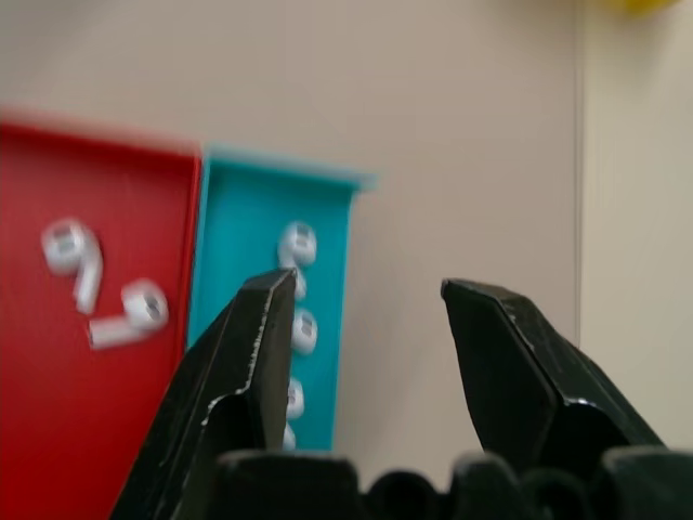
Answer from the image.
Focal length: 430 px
From this vantage point, how far off is the spot at column 302, row 257? Reply in plain English. Answer: Depth: 19.3 cm.
Is the spot at column 115, row 322 set back farther from the camera than the spot at column 471, row 343? Answer: yes
Depth-wise, which is further back, the spot at column 467, row 351 or the spot at column 129, row 219? Reply in plain English. Answer: The spot at column 129, row 219 is further.
How far is the spot at column 39, row 155 to the spot at column 471, row 343? Reply in plain English. Answer: Estimated: 17.0 cm.
